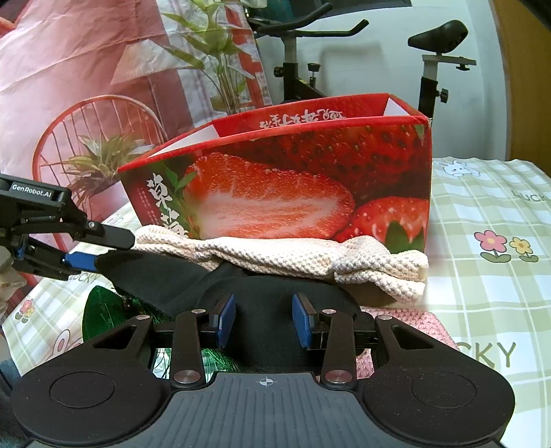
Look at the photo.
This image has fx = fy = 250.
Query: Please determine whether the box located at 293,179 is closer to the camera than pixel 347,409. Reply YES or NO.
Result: NO
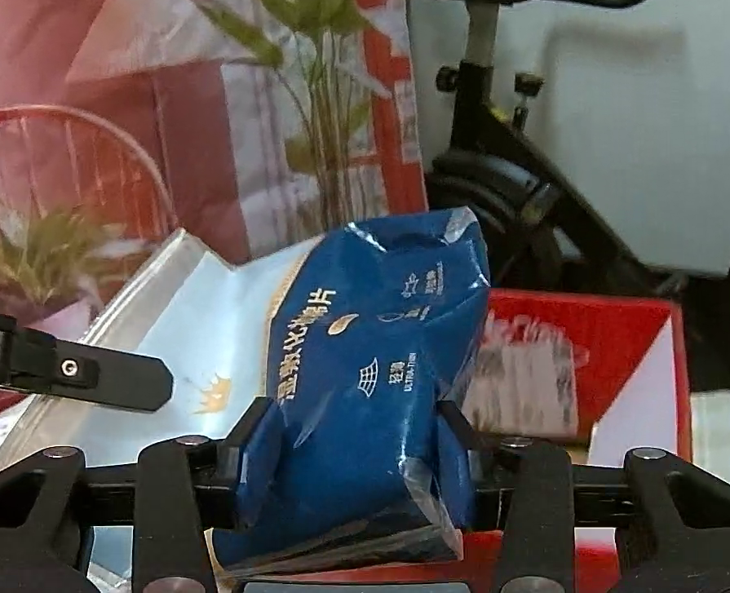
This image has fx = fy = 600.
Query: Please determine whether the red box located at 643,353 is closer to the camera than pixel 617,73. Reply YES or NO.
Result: YES
